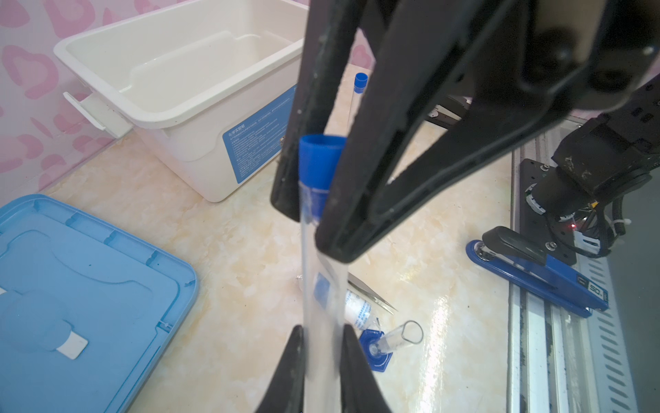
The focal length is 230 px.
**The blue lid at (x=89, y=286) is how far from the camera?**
29.6 cm

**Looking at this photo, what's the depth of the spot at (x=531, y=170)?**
42.9 cm

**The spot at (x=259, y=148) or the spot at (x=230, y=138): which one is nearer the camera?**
the spot at (x=230, y=138)

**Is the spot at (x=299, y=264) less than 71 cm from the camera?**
yes

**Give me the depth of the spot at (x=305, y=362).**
7.8 cm

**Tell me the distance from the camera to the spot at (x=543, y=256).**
29.1 cm

